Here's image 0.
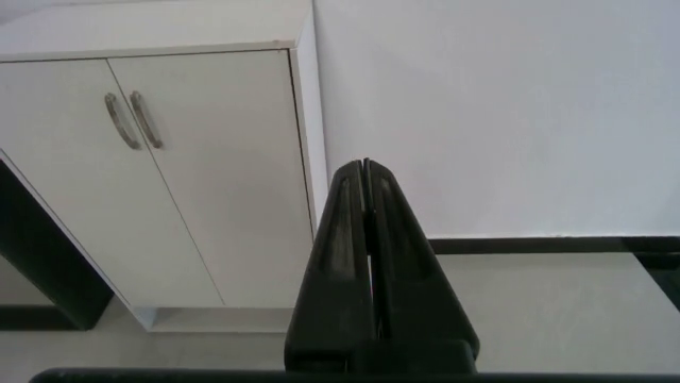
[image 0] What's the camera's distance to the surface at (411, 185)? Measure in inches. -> approx. 39.8 inches
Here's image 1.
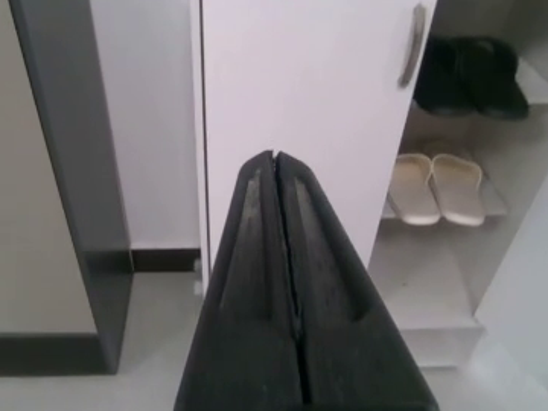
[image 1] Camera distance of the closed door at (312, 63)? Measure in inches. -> approx. 21.6 inches
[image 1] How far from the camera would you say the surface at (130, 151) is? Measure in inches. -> approx. 36.2 inches
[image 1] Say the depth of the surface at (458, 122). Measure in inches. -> approx. 35.9 inches
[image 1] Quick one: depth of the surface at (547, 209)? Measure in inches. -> approx. 28.3 inches
